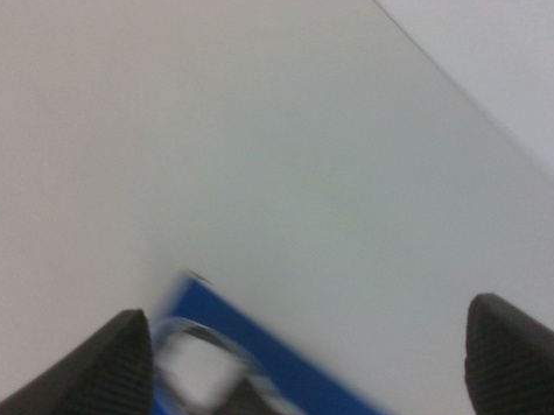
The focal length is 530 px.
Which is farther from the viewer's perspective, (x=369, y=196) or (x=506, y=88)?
(x=506, y=88)

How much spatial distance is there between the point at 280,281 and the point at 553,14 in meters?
0.286

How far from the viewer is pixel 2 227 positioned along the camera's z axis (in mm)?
344

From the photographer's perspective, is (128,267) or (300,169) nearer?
(128,267)

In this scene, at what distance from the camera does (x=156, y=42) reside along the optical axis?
0.398 meters

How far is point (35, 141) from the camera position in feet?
1.182

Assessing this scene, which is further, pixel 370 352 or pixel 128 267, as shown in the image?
pixel 370 352

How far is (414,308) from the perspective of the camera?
0.419 meters

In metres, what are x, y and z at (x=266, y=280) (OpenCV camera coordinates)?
(-0.008, 0.054, 0.388)

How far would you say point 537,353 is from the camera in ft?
0.292

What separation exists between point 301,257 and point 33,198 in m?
0.187

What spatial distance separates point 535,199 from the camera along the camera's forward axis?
0.480 meters

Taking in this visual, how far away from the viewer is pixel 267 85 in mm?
419

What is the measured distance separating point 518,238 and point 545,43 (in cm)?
16.7

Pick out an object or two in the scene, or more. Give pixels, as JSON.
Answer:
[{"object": "blurred shoe", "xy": [194, 373]}]

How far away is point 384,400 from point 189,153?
235 mm

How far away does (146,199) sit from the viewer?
374 mm

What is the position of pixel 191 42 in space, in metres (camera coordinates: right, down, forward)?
(-0.064, -0.125, 0.407)
